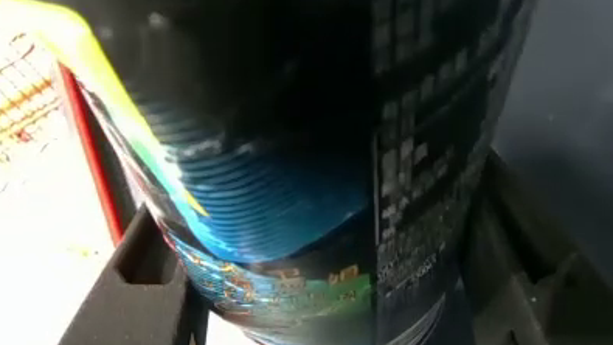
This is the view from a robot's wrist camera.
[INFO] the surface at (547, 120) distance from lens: 17.2 cm
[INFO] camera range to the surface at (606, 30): 18.2 cm
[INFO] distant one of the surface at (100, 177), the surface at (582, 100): the surface at (100, 177)
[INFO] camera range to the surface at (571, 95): 17.4 cm
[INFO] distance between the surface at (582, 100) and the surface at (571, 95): 0.4 cm
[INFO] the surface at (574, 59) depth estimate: 17.9 cm
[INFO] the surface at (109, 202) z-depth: 19.4 cm
